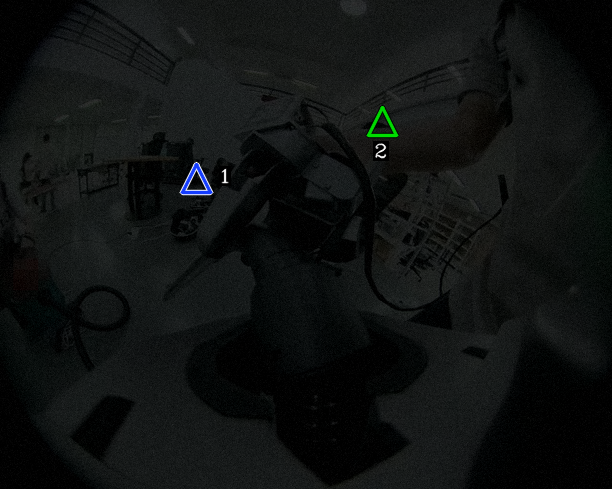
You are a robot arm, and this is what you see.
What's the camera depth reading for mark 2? 2.45 m
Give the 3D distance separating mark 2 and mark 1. 4.78 m
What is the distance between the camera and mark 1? 3.16 m
